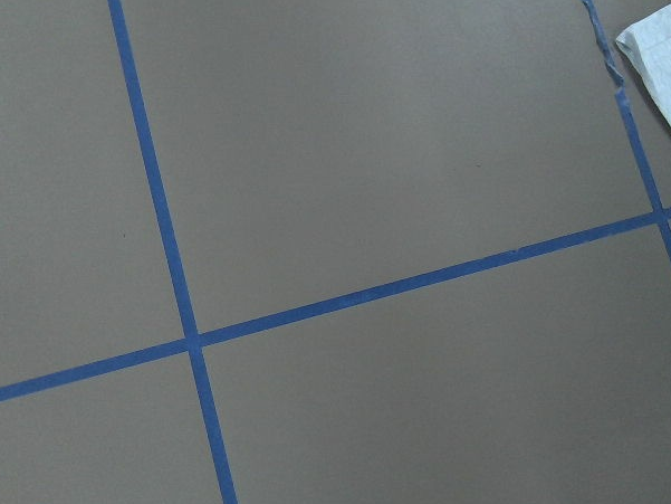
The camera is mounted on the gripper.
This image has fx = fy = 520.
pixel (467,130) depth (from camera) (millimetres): 439
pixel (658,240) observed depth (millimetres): 441
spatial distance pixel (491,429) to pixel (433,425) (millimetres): 47
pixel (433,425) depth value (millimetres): 407
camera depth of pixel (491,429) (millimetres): 410
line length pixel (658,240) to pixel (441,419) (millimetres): 241
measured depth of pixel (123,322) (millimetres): 397
